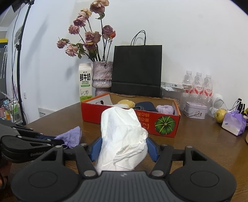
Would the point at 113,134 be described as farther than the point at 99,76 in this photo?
No

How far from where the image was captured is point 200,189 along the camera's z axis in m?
0.036

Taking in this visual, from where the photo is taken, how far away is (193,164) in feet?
0.186

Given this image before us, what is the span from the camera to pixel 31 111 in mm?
1144

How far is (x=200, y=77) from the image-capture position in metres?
0.510

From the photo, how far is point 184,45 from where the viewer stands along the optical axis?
0.508 m

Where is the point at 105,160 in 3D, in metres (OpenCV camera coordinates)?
(-0.020, 0.050, 0.112)

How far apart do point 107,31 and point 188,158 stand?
0.566 metres

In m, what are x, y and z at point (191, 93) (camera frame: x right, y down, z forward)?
(0.359, -0.099, 0.531)

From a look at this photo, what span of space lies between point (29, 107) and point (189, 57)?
5.691ft

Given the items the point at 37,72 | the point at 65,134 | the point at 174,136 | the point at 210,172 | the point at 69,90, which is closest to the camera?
the point at 210,172

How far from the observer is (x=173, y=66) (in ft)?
1.862

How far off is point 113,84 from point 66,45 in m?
0.589

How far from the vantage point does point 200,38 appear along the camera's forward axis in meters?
0.453

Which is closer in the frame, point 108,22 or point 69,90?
point 108,22

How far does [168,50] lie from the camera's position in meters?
0.549

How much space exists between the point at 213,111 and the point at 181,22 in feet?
1.798

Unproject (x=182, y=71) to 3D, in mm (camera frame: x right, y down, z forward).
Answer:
(329, -230, 557)

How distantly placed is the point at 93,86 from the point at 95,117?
296 millimetres

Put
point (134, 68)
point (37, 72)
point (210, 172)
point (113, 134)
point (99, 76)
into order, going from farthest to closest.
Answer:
point (37, 72), point (99, 76), point (134, 68), point (113, 134), point (210, 172)

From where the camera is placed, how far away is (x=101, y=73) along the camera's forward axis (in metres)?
0.580

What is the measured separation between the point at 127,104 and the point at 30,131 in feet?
1.159

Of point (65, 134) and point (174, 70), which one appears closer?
point (65, 134)
